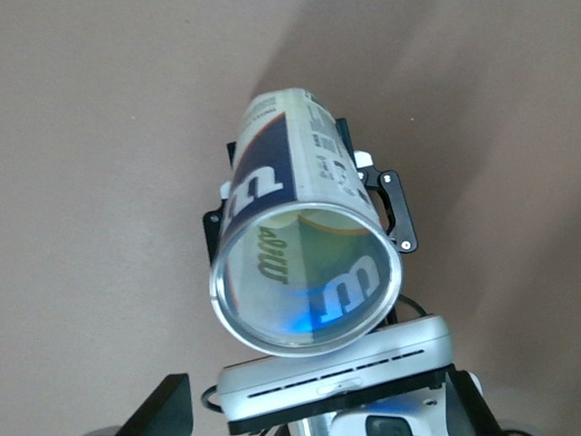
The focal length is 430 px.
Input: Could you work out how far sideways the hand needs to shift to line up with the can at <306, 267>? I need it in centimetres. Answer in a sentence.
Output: I'd say 1.0 centimetres to the left.
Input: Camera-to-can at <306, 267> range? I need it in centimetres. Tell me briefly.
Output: Maybe 22.4 centimetres.
